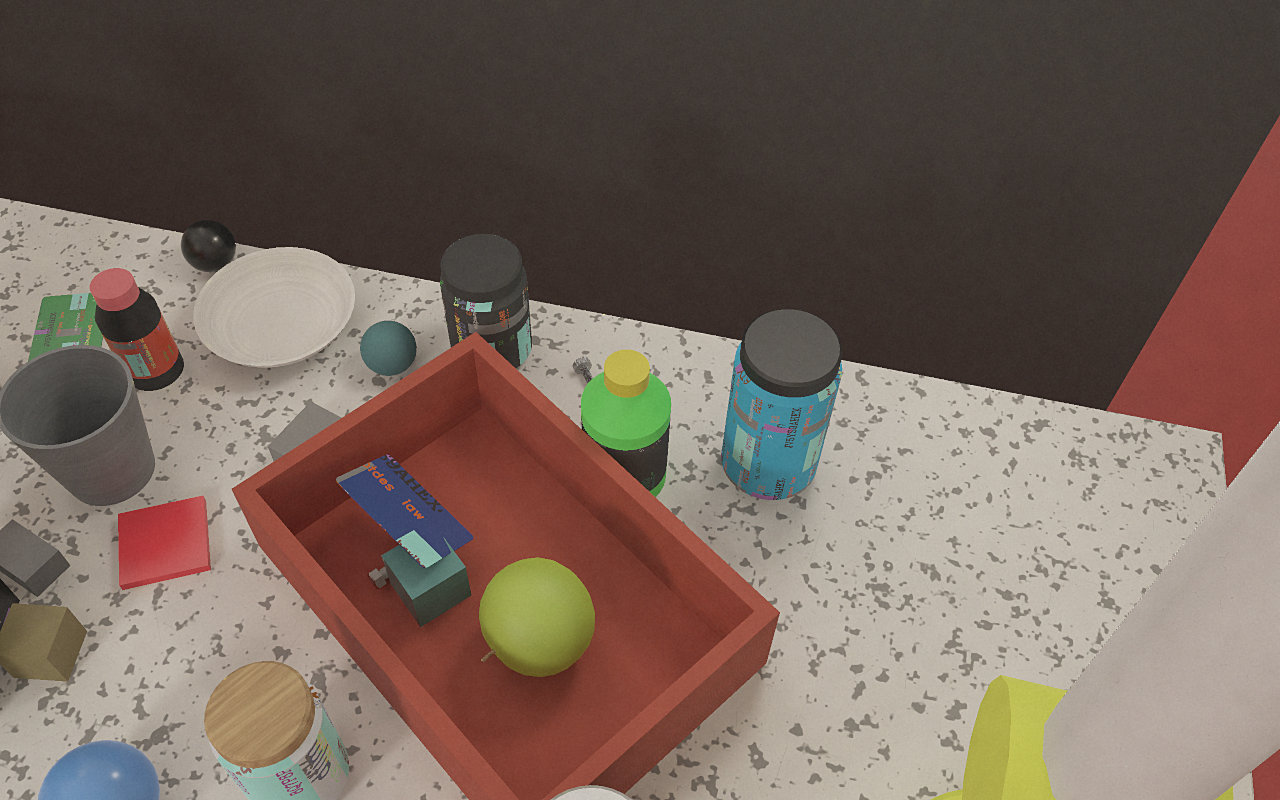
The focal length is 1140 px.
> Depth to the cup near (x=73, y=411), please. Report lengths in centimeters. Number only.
82.1
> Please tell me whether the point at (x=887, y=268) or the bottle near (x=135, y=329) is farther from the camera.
point at (x=887, y=268)
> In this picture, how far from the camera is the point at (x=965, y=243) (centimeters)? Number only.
110.2
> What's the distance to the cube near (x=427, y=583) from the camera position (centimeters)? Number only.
74.0
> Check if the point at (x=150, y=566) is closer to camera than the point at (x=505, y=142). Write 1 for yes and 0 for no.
1
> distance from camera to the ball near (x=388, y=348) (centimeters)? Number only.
86.3
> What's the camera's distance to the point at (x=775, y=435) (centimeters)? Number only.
76.3
